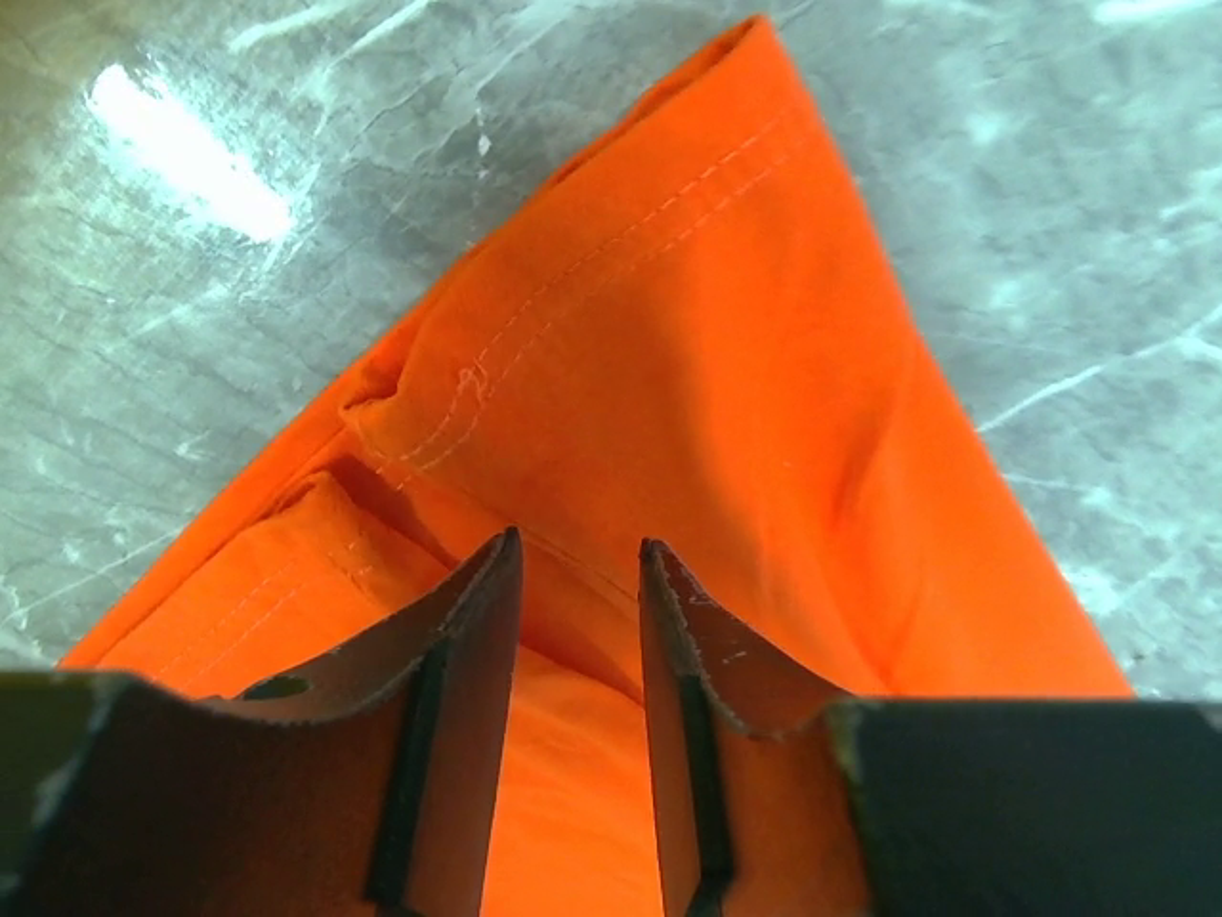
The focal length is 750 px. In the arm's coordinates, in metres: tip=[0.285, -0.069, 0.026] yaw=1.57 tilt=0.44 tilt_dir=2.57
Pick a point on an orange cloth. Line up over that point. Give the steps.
Orange cloth: pixel (680, 354)
Spot straight below the gripper: (568, 522)
Offset right in the image ≈ 0.022 m
Offset up in the image ≈ 0.037 m
Image right, in the arm's axes = (cos(yaw), sin(yaw)) = (cos(1.57), sin(1.57)) = (0.001, 1.000)
Image up, in the arm's axes = (-sin(yaw), cos(yaw)) = (-1.000, 0.001)
Move = offset right × image right + offset up × image up = 0.022 × (0.001, 1.000) + 0.037 × (-1.000, 0.001) = (-0.037, 0.022) m
New position = tip + move = (0.285, -0.069) + (-0.037, 0.022) = (0.248, -0.047) m
Distance to move = √((-0.037)² + 0.022²) = 0.043 m
Lined up already (within 0.02 m)? 0.043 ≥ 0.02, so no
